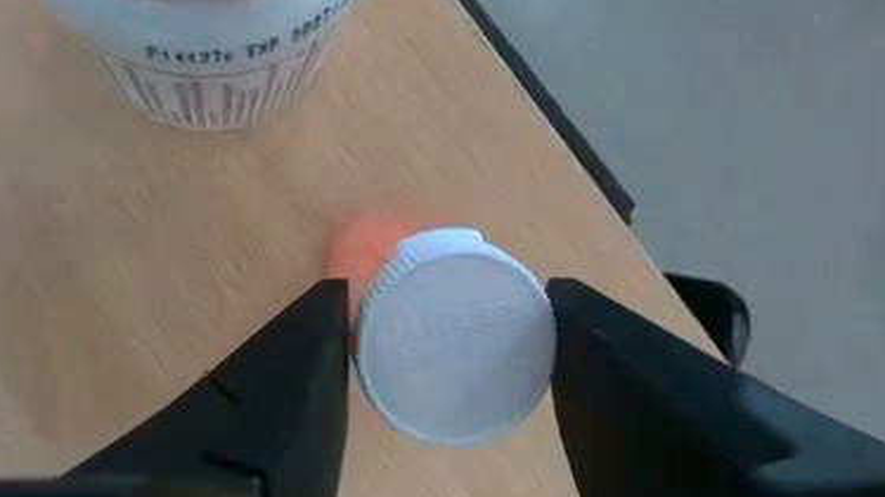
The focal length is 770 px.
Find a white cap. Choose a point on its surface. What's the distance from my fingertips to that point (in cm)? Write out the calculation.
Where the fingertips would meet: at (467, 321), depth ≈ 10.9 cm
White cap: at (457, 320), depth ≈ 9.9 cm
Ahead = object depth − fingertip depth = 9.9 − 10.9 = -1.0 cm
Right of the fingertips ≈ -0.2 cm
Down from the fingertips ≈ -0.2 cm
Straight-line distance = √(ahead² + right² + down²) = √((-1.0)² + (-0.2)² + (-0.2)²) = 1.0 cm
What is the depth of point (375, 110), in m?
0.164
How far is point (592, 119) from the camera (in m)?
1.206
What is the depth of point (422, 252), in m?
0.100
